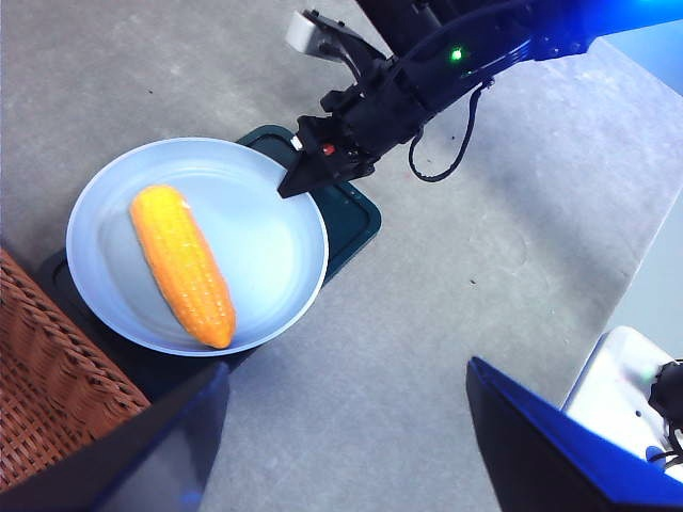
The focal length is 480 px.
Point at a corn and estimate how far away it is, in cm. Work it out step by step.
Pixel: (181, 265)
Edge pixels: (155, 282), (212, 255)
Apparent span = sqrt((212 - 155)^2 + (282 - 255)^2) = 63 px
Physical span: about 4.8 cm
Distance = focal length * physical span / apparent span = 480 * 4.8 / 63 = 36.6 cm
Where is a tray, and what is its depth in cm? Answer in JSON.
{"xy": [359, 213], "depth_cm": 49.0}
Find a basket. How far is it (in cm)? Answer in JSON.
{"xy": [43, 395], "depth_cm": 33.6}
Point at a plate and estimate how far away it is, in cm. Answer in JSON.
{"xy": [267, 234], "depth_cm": 45.1}
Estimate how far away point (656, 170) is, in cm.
64.4
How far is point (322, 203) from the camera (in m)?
0.487
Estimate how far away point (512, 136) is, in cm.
60.9
